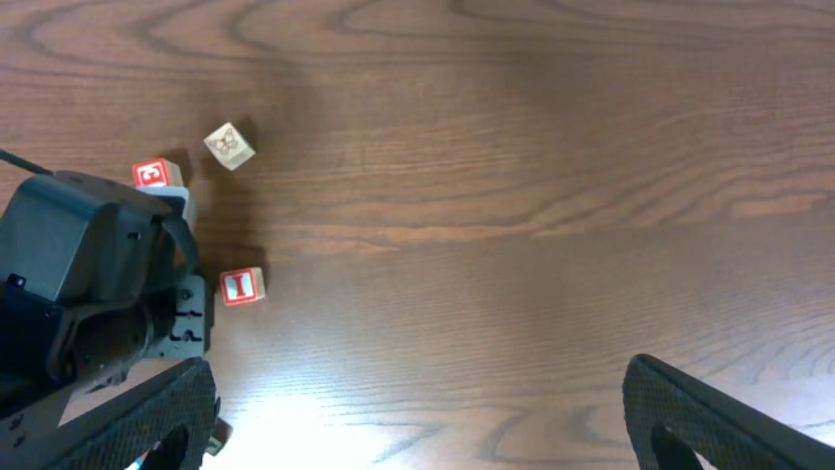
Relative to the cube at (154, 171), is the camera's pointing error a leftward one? no
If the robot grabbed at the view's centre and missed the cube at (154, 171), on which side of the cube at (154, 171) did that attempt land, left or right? right
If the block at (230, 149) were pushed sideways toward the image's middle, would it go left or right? right
